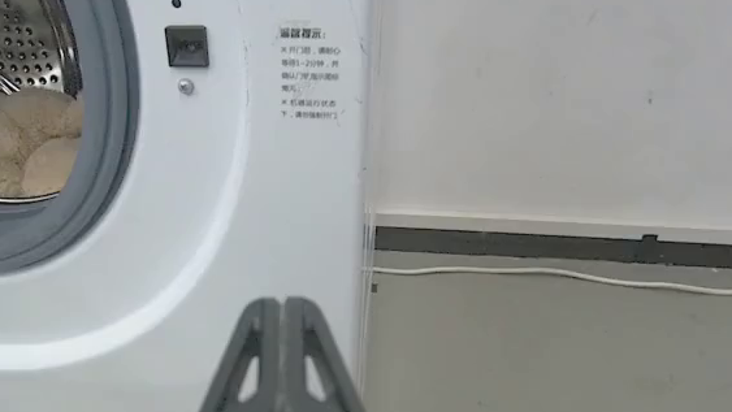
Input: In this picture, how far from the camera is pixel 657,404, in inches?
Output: It's 30.3 in away.
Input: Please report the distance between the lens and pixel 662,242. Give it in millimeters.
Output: 969 mm or so.
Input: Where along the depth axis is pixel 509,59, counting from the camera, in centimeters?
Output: Somewhere near 86.5 cm.
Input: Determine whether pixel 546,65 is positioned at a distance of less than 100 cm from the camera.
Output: yes
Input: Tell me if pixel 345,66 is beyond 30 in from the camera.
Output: no
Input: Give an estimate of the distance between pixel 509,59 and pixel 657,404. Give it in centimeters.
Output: Around 45.4 cm, point to point.
